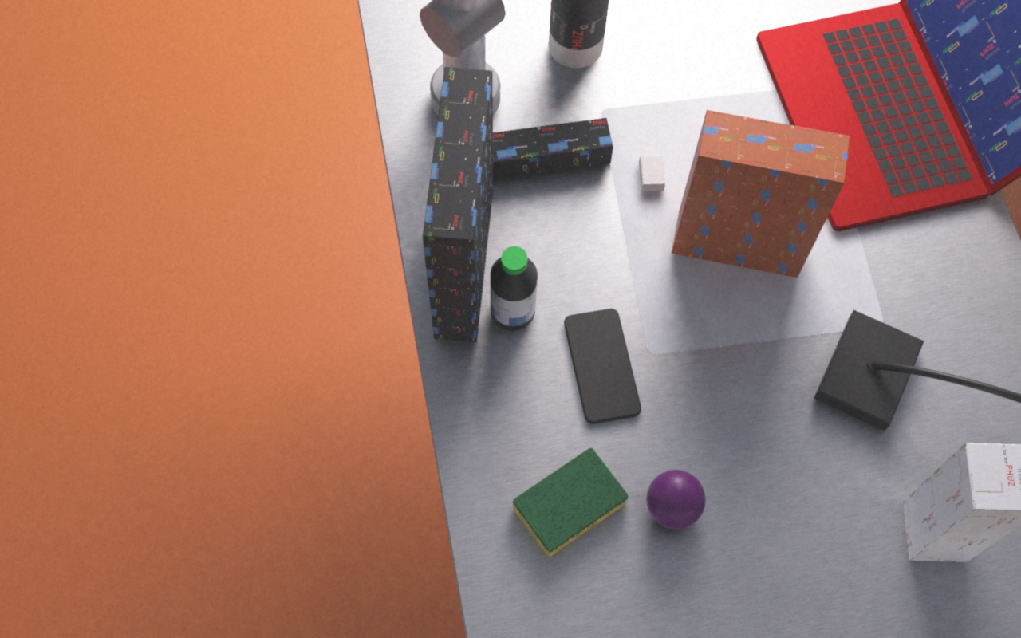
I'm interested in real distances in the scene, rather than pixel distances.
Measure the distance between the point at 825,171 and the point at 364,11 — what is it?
710 mm

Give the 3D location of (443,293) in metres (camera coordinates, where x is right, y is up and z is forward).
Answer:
(-0.076, 0.028, 1.417)

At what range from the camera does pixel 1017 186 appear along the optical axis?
198.1cm

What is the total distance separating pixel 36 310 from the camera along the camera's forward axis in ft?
7.396

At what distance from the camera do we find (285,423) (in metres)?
2.172

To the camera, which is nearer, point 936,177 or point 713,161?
point 713,161

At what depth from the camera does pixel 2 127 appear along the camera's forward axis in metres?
2.412

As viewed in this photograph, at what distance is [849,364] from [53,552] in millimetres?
1336

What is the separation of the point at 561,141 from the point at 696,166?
26.1 cm

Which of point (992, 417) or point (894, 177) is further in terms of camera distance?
point (894, 177)

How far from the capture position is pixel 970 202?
162.5 centimetres

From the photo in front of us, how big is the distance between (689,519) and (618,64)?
0.648m

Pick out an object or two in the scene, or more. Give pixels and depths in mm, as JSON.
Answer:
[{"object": "block", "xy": [652, 173], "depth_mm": 1617}, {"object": "box", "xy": [551, 147], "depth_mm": 1603}]

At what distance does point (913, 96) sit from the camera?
1675 mm

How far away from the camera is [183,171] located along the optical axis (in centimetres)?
237.6

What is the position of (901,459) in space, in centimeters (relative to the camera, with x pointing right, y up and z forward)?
(46.1, -16.6, 148.1)

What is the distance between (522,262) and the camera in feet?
4.666
